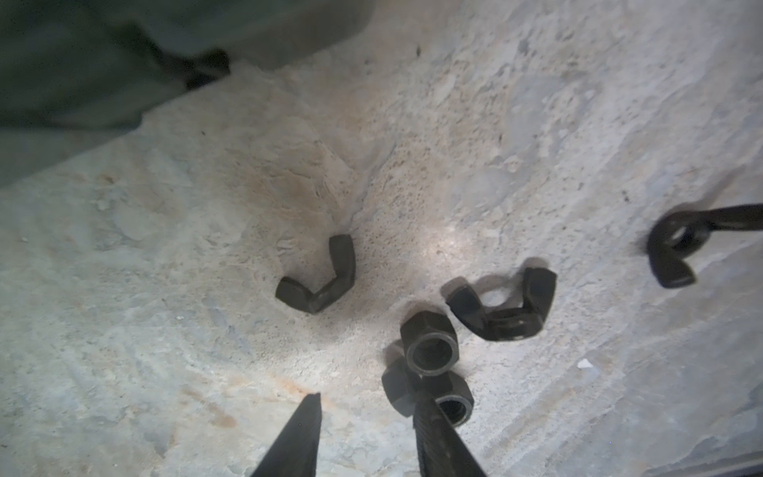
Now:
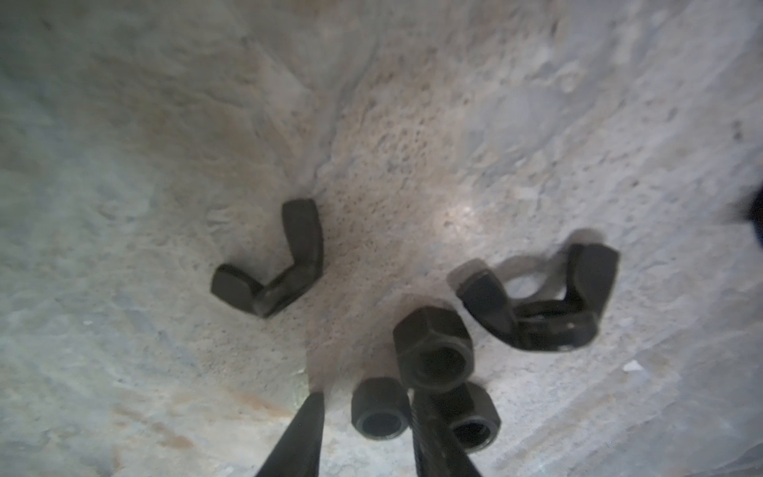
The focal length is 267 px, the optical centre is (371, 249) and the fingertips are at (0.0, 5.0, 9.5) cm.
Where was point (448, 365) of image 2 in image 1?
[440, 354]
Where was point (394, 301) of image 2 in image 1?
[401, 306]
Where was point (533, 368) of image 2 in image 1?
[507, 363]
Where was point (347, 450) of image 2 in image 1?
[360, 433]
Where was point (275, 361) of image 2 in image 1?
[311, 352]
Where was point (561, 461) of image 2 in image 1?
[538, 451]
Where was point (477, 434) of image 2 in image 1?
[457, 412]
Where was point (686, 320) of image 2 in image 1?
[619, 327]
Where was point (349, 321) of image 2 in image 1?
[368, 321]
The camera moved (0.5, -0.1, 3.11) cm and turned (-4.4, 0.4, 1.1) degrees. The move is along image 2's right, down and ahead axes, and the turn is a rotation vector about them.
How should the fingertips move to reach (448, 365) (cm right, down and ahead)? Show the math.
Match in image 1: (440, 354)
Lens distortion: small
Corrected for the turn = (440, 354) rotated by (4.4, -0.4, -1.1) degrees = (438, 330)
Shift in y = 330 - 365 = -35 px
Pixels from centre = 330 - 249 = 81 px
Depth = (focal length * move down - pixels from centre * move ahead) / shift = (267 * (-0.1) - 81 * 3.11) / (-35) = (-26.7 - 251.91) / (-35) = -278.61 / (-35) = 8.0 cm
Right of the camera ≈ 2.3 cm
Down from the camera ≈ 3.2 cm
Offset = (right, down, depth) - fingertips = (2.3, 3.2, 8.0) - (0.0, 5.0, 9.5) = (2.3, -1.8, -1.5) cm
Would closing now pinch that exact spot? no
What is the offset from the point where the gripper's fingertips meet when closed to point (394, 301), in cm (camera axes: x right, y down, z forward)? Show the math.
Match in image 1: (401, 306)
Lens distortion: small
Corrected for the turn = (401, 306) rotated by (4.4, -0.4, -1.1) degrees = (400, 284)
Shift in y = 284 - 301 = -17 px
Pixels from centre = 284 - 249 = 35 px
Depth = (focal length * move down - pixels from centre * move ahead) / shift = (267 * (-0.1) - 35 * 3.11) / (-17) = (-26.7 - 108.85) / (-17) = -135.55 / (-17) = 8.0 cm
Right of the camera = (x - centre x) * depth / focal length = (394 - 371) * 8.0 / 267 = 0.7 cm
Down from the camera = (y - centre y) * depth / focal length = (301 - 249) * 8.0 / 267 = 1.6 cm
Offset = (right, down, depth) - fingertips = (0.7, 1.6, 8.0) - (0.0, 5.0, 9.5) = (0.7, -3.4, -1.5) cm
Would closing now pinch that exact spot? no
